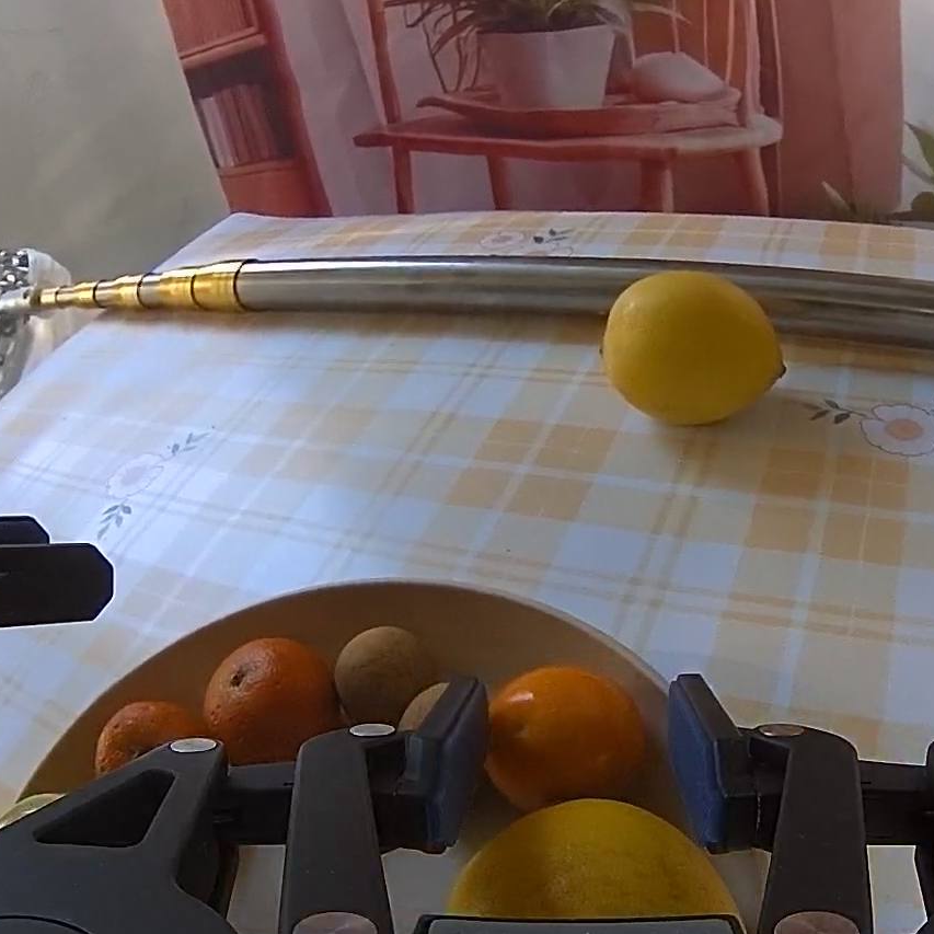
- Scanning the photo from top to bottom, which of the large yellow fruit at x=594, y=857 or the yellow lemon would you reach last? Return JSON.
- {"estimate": "the large yellow fruit"}
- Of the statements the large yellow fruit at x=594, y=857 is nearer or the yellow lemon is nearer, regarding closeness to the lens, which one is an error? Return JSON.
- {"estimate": "the yellow lemon is nearer"}
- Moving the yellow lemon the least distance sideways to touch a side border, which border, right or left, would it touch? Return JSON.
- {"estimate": "right"}
